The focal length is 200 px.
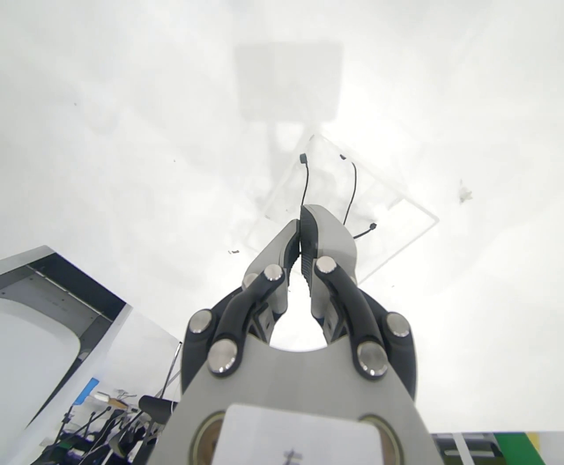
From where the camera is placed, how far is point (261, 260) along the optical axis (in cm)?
9.4

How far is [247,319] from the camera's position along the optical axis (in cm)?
7.0

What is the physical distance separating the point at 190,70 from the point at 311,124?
85 millimetres

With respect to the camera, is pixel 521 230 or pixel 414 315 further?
pixel 414 315

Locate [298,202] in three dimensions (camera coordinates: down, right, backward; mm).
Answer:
(-12, -1, -166)

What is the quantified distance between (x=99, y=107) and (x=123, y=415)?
5009 mm

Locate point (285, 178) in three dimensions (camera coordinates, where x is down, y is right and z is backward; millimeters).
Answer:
(-31, -10, -156)

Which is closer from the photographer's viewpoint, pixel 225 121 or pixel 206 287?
pixel 225 121

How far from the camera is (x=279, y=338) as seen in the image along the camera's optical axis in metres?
0.27

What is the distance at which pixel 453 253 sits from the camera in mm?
171

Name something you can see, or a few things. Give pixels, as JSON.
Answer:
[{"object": "thin black plastic zip tie", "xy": [306, 185]}]

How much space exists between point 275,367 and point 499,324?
0.27 m

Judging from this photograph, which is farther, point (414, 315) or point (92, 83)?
point (414, 315)

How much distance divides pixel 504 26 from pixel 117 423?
511.0cm

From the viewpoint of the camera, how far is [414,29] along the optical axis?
0.344 feet

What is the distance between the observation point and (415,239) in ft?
0.56

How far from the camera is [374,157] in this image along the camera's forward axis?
0.460 ft

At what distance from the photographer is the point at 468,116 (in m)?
0.12
